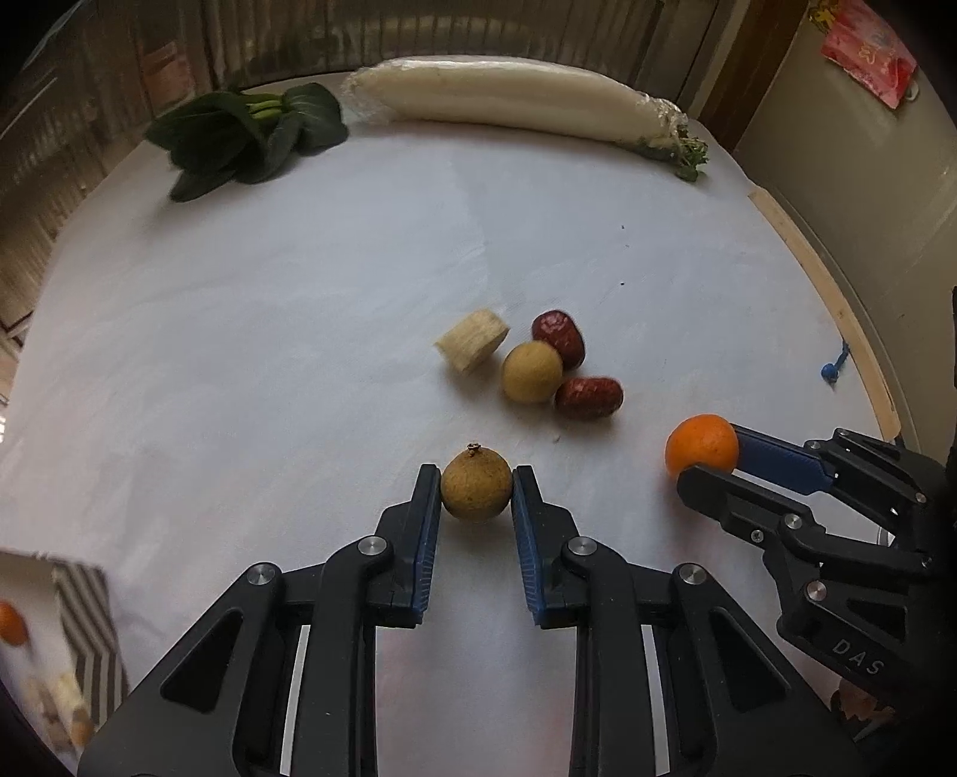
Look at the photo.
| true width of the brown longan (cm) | 2.4 |
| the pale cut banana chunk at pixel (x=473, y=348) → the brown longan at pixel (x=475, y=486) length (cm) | 5.5 |
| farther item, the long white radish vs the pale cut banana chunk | long white radish |
